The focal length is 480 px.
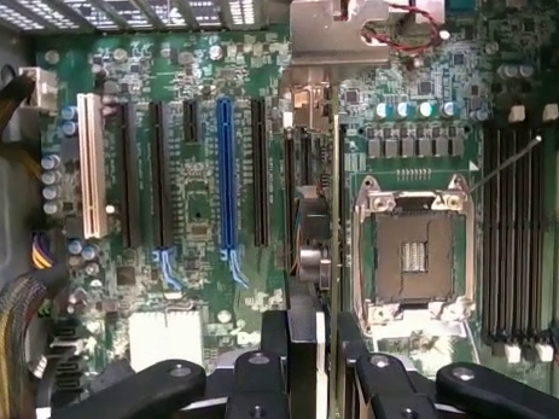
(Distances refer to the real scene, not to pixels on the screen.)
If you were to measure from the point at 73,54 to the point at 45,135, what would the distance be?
53 millimetres

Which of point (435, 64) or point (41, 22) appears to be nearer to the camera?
point (41, 22)

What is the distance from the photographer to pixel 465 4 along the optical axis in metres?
0.282

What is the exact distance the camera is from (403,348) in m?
0.308

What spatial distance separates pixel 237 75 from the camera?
0.950 feet

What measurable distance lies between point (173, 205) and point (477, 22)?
8.63 inches

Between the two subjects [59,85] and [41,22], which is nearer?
[41,22]

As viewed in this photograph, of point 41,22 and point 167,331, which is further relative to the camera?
point 167,331

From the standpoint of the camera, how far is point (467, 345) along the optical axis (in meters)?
0.307

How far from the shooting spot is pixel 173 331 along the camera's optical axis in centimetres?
29.9

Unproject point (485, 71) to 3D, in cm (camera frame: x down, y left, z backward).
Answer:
(-8.5, -12.8, -29.2)

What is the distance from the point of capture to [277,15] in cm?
27.8

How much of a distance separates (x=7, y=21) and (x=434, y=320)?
302mm

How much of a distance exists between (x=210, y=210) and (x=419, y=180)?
5.19 inches

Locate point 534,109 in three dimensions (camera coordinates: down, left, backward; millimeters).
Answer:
(-61, -155, -288)

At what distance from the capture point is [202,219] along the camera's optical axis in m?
0.296

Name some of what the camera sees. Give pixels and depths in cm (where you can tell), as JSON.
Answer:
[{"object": "silver bracket", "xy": [336, 28]}, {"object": "CPU socket", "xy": [412, 257], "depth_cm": 30.2}, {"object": "gpu", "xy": [312, 233]}]

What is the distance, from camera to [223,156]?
28.5 centimetres
